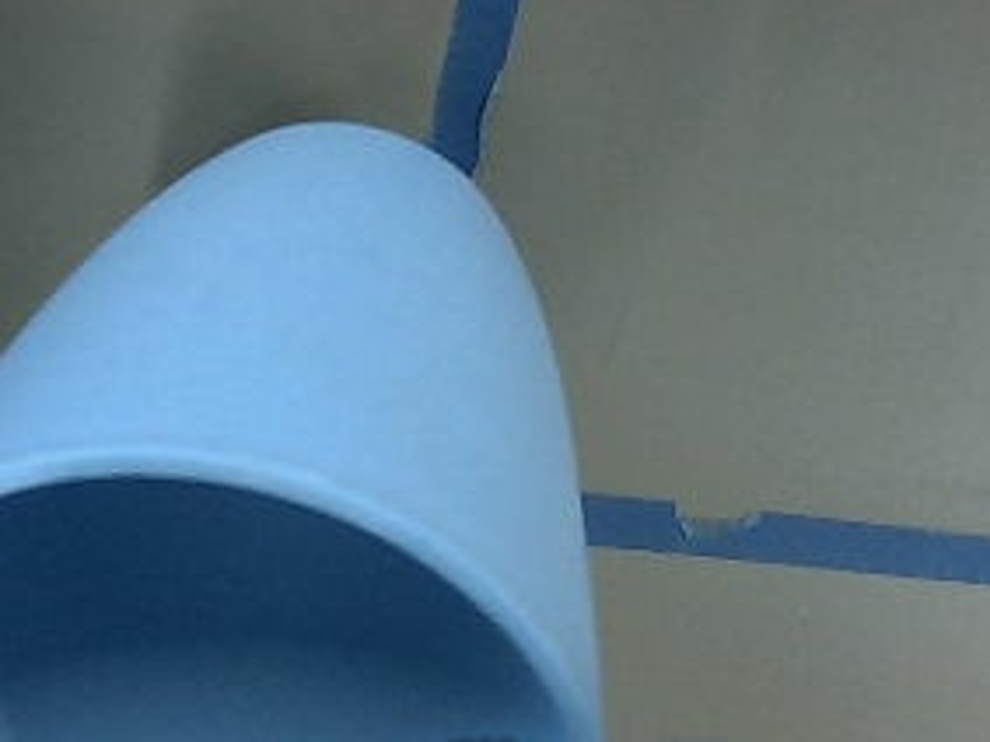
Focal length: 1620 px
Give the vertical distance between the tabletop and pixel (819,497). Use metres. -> approx. 0.000 m
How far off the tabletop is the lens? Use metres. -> approx. 0.247 m
